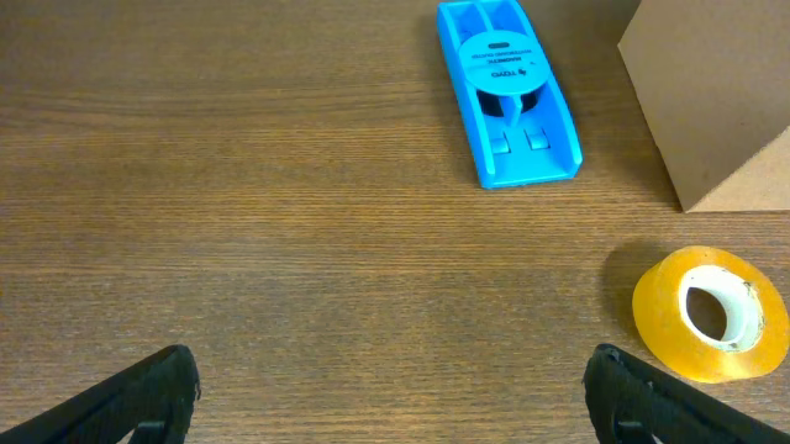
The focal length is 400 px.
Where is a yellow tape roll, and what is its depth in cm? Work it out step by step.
Pixel: (742, 357)
Opposite edges: (711, 248), (711, 381)
Span in the image = 381 - 248 = 133 px
True span: about 5.8 cm
Depth = focal length * true span / span in the image = 400 * 5.8 / 133 = 17.4 cm
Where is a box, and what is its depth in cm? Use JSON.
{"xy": [704, 47], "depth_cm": 19.5}
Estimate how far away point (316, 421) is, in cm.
17.1
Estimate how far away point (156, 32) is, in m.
0.299
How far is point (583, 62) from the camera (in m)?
0.267
